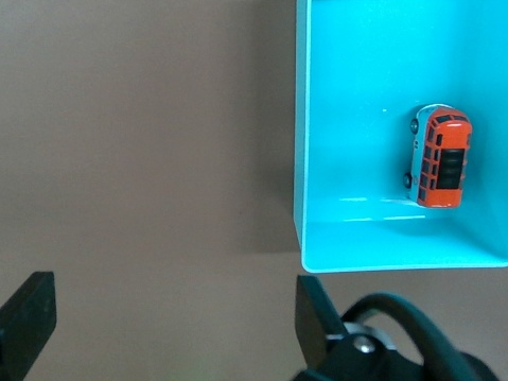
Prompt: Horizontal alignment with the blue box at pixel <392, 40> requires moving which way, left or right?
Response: right

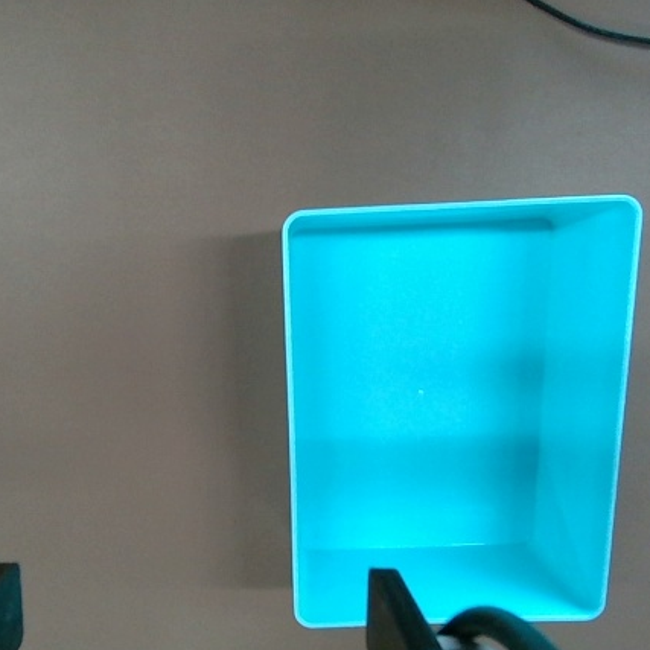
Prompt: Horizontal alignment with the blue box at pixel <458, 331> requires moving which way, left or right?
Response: right

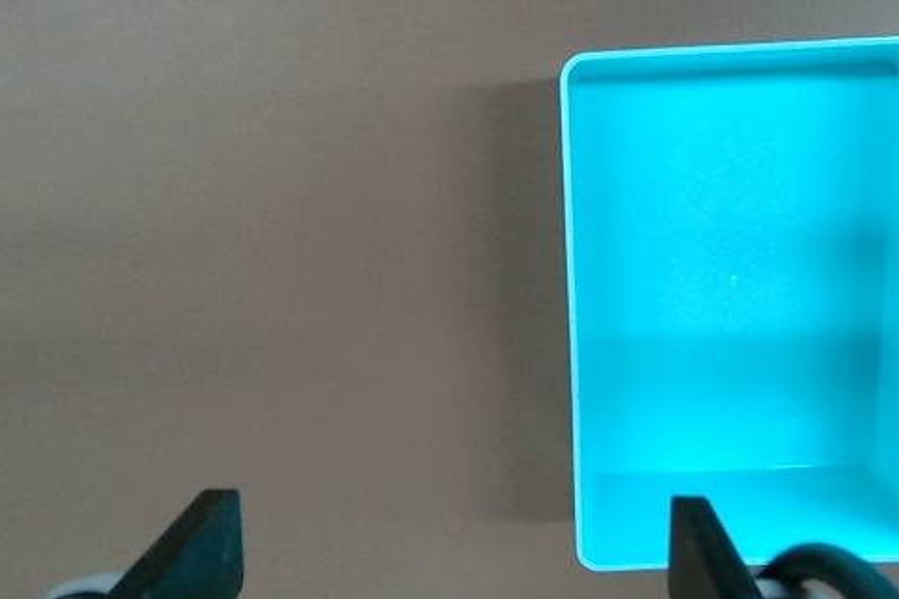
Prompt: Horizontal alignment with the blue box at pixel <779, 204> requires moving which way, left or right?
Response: right

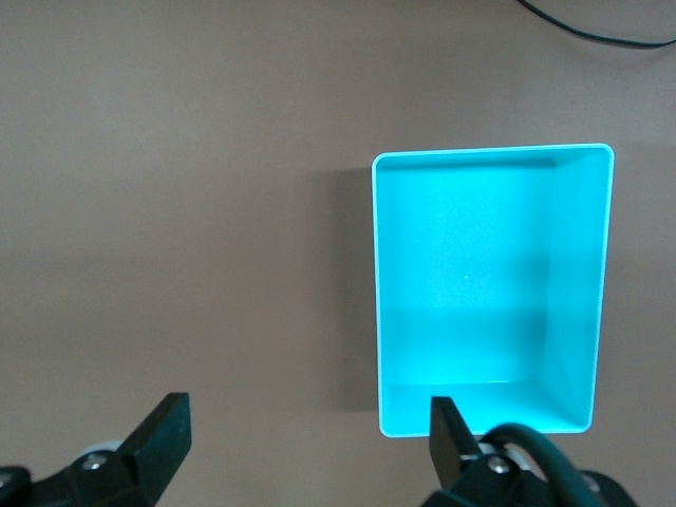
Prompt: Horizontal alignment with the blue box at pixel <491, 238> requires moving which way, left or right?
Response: right

